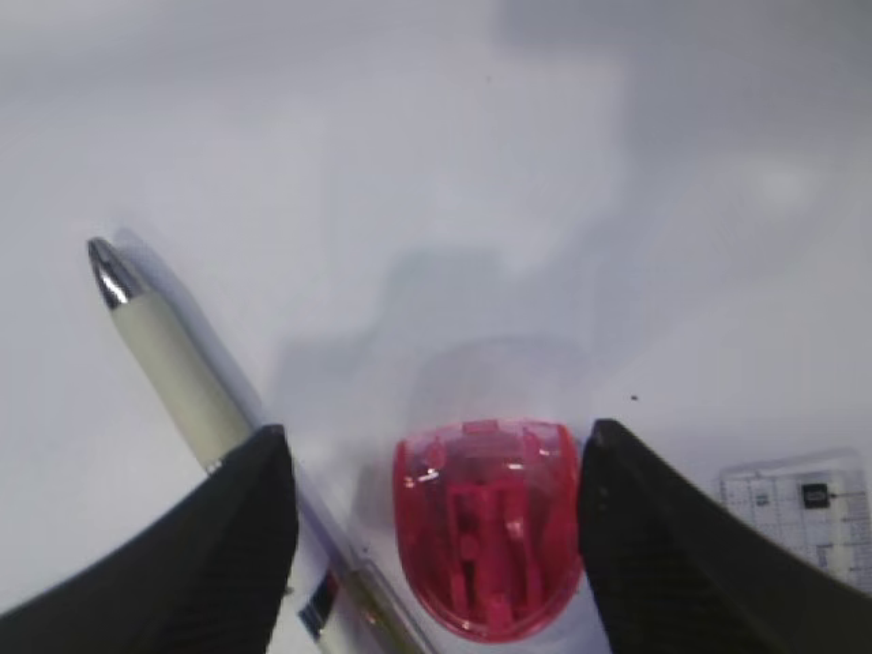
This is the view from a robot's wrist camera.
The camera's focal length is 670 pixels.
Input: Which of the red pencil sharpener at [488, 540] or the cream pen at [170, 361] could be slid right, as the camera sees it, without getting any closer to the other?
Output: The red pencil sharpener.
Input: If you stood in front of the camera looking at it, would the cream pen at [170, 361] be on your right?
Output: Yes.
